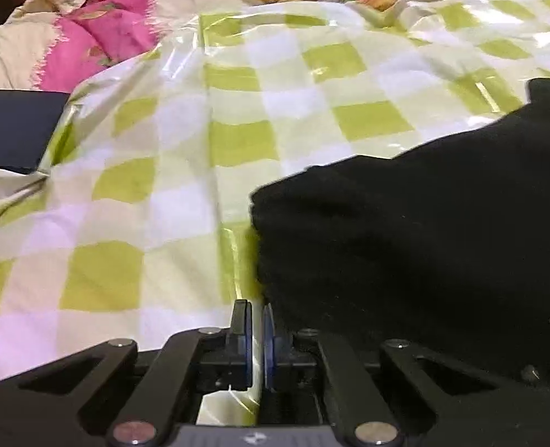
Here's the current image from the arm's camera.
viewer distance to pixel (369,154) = 28.4cm
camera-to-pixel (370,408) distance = 6.9cm
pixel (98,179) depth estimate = 32.8cm
